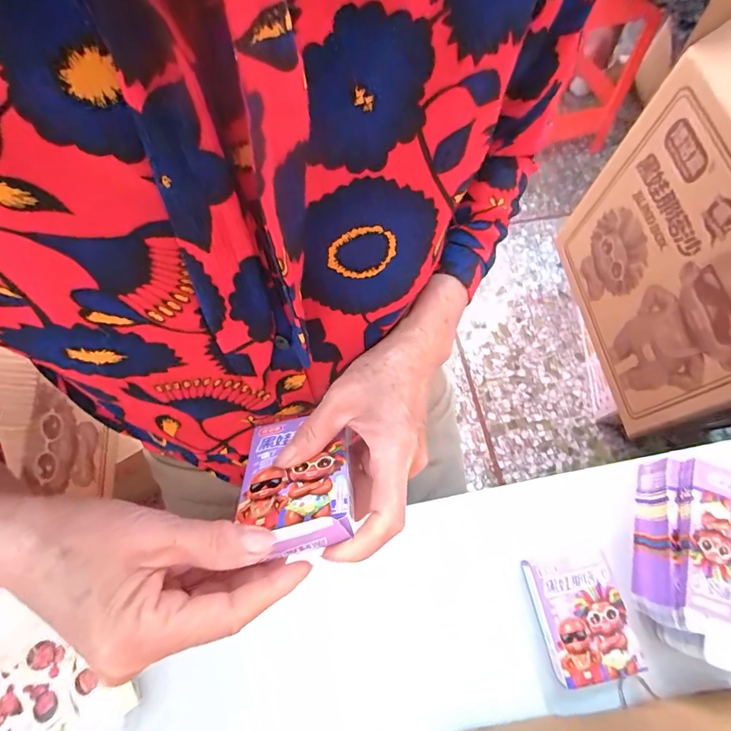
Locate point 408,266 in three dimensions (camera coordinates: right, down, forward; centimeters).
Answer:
(2.4, -5.5, 23.5)

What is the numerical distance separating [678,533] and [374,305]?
0.997ft

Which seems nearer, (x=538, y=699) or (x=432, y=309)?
(x=432, y=309)

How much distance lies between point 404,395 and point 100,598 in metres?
0.171

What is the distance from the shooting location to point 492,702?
348 millimetres

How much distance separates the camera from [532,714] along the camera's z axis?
0.333m

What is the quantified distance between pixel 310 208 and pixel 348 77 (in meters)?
0.058

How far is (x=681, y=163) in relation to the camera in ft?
2.241

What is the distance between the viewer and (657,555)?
356 mm

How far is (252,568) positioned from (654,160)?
897mm

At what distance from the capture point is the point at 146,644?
0.170 metres

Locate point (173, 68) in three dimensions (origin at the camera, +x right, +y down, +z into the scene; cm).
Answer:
(-6.6, -10.3, 14.5)

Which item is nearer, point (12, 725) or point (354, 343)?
point (354, 343)

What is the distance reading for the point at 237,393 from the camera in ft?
0.940

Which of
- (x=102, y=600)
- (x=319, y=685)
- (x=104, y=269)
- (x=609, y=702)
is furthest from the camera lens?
(x=319, y=685)

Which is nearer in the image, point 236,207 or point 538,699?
point 236,207

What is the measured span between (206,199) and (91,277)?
0.220 feet

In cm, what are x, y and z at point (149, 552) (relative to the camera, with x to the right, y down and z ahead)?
(-9.6, 8.3, 18.6)

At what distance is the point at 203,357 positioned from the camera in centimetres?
25.0

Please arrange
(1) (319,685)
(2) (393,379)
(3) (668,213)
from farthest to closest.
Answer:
(3) (668,213) > (1) (319,685) > (2) (393,379)

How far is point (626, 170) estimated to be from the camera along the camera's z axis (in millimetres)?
813

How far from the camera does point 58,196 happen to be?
17.0 centimetres

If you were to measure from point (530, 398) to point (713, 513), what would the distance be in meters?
0.782
